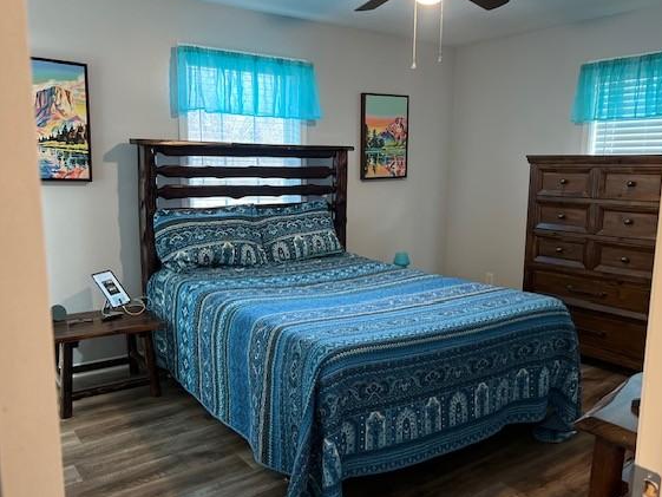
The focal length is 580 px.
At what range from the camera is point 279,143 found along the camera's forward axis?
4.34 meters

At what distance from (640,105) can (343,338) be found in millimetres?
2975

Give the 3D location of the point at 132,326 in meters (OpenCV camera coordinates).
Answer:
(-1.10, 0.43, 3.22)

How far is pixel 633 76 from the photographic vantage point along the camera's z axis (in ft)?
13.0

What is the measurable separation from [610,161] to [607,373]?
139cm

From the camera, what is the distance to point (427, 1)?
2.66m

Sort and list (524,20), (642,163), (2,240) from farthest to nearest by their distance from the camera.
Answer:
(524,20), (642,163), (2,240)

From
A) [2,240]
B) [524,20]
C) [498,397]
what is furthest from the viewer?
[524,20]

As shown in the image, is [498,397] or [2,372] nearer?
[2,372]

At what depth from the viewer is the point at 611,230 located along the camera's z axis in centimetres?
368

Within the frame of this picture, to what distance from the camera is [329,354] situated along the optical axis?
2.14m

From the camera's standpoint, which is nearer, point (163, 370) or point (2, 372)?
point (2, 372)

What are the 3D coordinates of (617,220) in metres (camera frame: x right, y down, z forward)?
(1.82, -0.18, 3.65)

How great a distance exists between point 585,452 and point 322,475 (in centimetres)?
146

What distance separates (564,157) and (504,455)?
82.5 inches

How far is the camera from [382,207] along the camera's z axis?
196 inches

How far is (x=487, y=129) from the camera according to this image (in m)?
5.05

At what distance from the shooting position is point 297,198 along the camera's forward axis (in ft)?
14.5

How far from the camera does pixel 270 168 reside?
4134mm

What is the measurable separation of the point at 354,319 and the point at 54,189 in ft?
6.92

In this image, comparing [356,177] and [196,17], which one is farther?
[356,177]

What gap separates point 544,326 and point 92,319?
2.48m

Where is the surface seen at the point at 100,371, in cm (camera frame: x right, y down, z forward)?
(-149, 79, 374)
